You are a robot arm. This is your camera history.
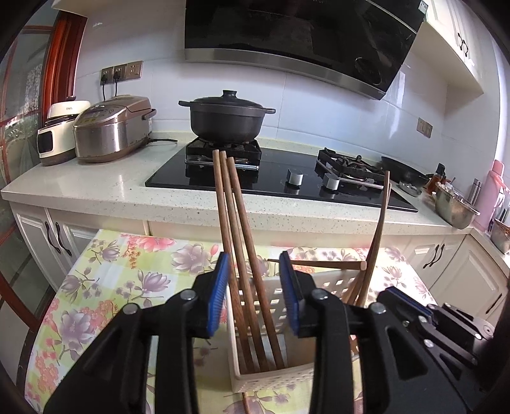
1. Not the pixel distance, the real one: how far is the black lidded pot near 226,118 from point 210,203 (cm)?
25.1 cm.
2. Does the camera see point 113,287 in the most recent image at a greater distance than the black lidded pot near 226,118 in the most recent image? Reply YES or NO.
NO.
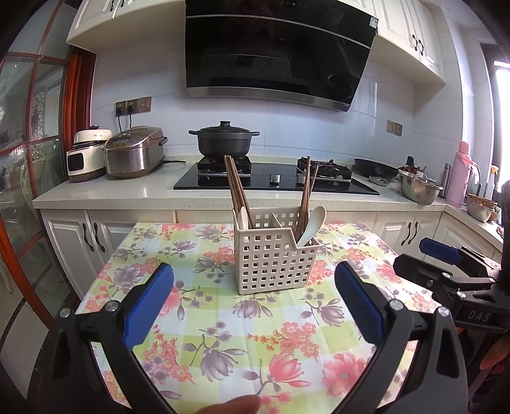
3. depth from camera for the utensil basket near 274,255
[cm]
32.4 cm.
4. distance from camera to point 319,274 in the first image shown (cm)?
17.1 cm.
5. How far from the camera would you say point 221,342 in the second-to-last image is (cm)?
22.5 cm.
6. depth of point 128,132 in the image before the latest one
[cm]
52.1 cm.
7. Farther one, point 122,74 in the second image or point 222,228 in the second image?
Point 122,74 in the second image.
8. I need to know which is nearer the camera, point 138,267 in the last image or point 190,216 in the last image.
Point 138,267 in the last image.
